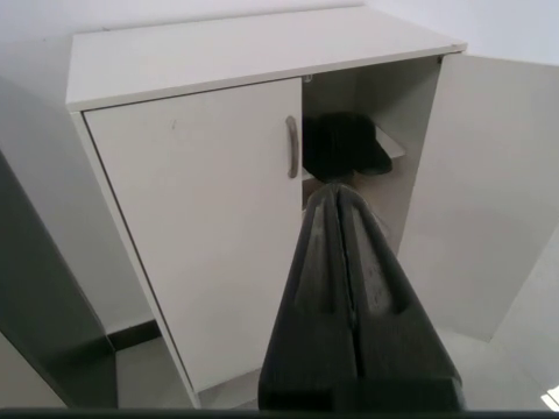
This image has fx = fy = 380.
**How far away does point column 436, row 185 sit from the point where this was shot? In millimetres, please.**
The depth of point column 436, row 185 is 587mm.

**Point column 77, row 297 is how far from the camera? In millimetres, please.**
The z-distance from the camera to point column 77, row 297 is 728mm.

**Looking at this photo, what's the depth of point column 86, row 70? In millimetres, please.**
In this image, the depth of point column 86, row 70 is roughly 410mm.

